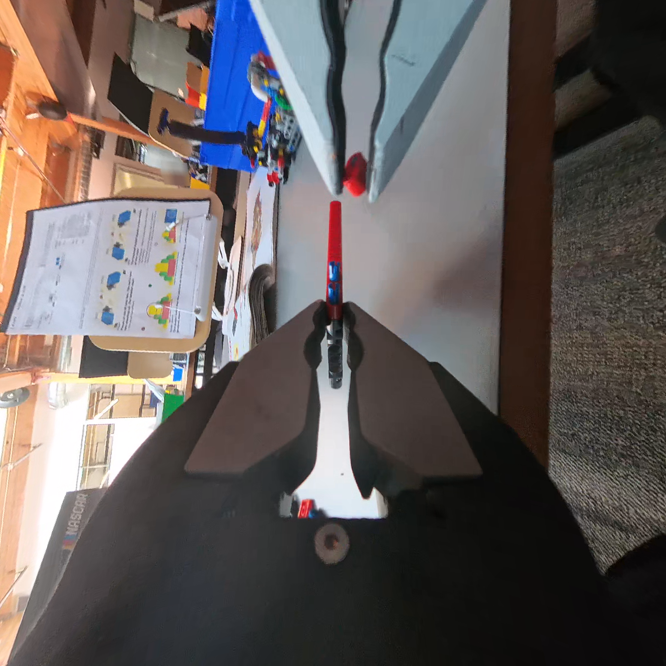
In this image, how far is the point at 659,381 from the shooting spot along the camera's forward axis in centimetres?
55.4

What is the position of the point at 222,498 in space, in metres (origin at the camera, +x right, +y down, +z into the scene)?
(-0.022, 0.033, 0.060)

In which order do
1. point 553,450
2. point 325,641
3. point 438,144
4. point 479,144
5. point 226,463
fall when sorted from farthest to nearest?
point 553,450
point 438,144
point 479,144
point 226,463
point 325,641

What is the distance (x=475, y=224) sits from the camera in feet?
0.404

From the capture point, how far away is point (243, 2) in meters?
0.490

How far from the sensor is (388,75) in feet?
0.284

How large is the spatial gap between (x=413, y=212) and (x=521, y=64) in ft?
0.219

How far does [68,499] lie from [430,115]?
31.78 inches

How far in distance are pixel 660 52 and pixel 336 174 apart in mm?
270

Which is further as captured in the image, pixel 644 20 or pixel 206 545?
pixel 644 20

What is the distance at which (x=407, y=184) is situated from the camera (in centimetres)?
16.6

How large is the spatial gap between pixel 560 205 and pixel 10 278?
7185mm

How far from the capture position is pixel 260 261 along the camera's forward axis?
45.1 centimetres

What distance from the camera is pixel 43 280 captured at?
25.28 inches

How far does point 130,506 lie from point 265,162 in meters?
0.421

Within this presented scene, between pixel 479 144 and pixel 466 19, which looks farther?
pixel 479 144

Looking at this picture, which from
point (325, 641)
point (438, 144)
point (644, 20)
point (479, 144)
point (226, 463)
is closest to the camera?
point (325, 641)

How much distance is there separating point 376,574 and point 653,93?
1.209 ft

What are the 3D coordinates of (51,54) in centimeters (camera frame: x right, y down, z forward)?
(-422.2, -418.7, 457.2)

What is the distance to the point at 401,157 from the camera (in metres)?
0.108

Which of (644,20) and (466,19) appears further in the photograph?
(644,20)

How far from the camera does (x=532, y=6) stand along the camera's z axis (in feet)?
0.402

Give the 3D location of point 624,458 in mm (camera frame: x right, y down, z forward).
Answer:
(573, 246, 587)
